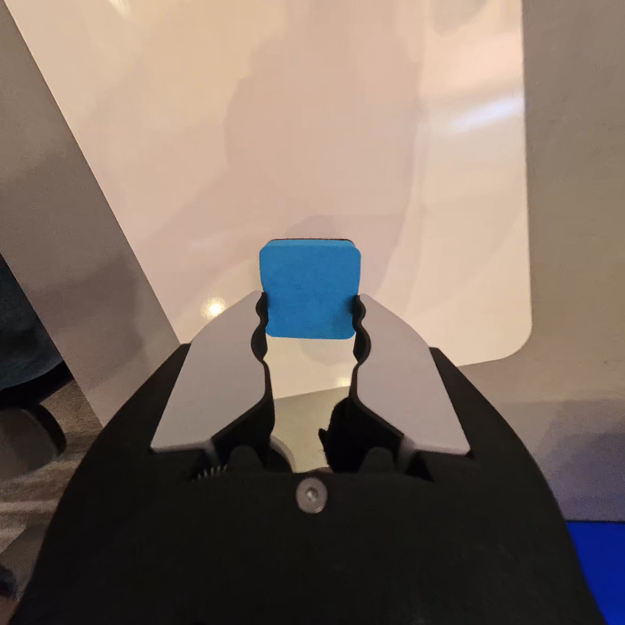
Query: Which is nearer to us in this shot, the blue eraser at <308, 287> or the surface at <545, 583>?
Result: surface at <545, 583>
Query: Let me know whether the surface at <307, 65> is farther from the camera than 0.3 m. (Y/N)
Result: N
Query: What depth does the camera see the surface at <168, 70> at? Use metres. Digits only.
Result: 0.134
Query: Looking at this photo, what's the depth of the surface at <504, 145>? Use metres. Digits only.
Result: 0.130
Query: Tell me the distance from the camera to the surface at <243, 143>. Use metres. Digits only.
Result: 0.142
